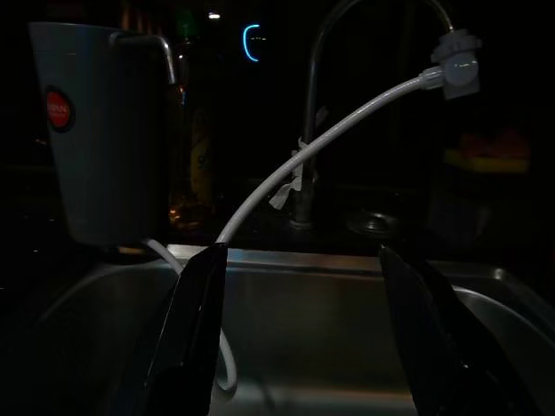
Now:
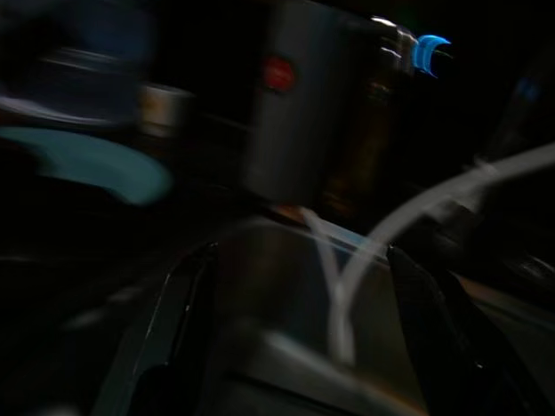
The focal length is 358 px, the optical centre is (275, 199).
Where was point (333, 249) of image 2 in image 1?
hidden
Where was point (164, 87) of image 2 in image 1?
out of view
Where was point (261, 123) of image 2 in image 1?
[61, 166]
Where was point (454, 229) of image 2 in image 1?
[297, 212]
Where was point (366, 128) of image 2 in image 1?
[181, 140]
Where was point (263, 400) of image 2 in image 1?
out of view
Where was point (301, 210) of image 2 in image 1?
[147, 243]
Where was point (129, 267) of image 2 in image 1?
out of view
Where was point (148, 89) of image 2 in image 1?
out of view
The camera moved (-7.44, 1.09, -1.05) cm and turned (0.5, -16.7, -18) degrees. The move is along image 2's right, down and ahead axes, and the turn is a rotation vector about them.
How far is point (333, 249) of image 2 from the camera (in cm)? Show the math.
Same point in image 1: hidden, so can't triangulate
Depth ≈ 44.8 cm
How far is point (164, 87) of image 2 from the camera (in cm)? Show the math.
Same point in image 1: out of view, so can't triangulate
Depth ≈ 60.1 cm
